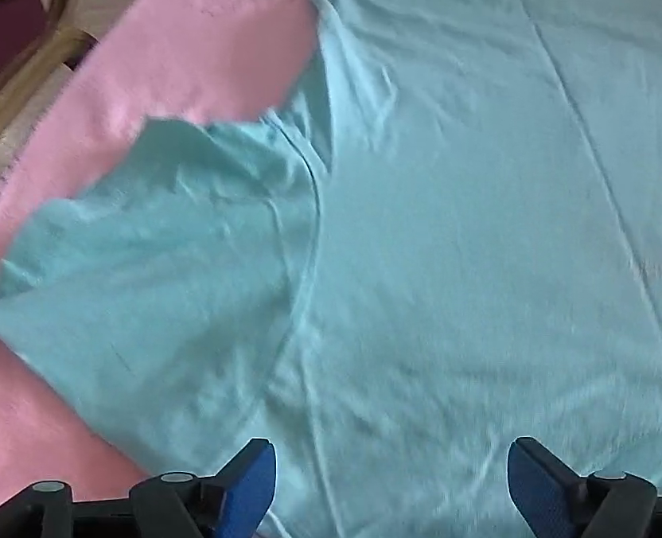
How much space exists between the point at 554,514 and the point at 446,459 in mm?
81

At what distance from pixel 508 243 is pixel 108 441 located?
169mm

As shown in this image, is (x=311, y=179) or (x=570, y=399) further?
(x=311, y=179)

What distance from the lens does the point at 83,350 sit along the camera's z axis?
0.21 m

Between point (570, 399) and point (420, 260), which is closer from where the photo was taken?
point (570, 399)

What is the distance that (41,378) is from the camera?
203 mm

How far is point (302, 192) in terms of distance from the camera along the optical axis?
0.25 metres

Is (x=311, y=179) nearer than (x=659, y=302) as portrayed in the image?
No

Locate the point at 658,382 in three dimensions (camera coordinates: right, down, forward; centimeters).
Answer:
(11.9, 4.0, 19.2)

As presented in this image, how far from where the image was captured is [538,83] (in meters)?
0.31

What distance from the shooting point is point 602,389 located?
0.19 meters

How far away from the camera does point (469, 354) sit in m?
0.20

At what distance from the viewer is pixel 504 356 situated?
7.96 inches

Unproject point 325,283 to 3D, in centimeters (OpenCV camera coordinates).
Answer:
(-0.2, 0.6, 22.5)

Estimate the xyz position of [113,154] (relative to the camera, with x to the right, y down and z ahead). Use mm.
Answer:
(-111, -59, 289)

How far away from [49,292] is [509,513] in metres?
0.18

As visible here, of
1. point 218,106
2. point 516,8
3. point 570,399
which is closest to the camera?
point 570,399

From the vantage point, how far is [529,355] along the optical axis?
202mm

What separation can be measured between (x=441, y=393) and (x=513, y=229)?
84mm

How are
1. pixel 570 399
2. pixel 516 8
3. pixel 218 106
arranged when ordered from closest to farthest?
pixel 570 399 → pixel 218 106 → pixel 516 8

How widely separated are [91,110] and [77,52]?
0.358 feet

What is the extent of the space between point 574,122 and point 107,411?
258mm

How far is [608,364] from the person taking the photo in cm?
19.8
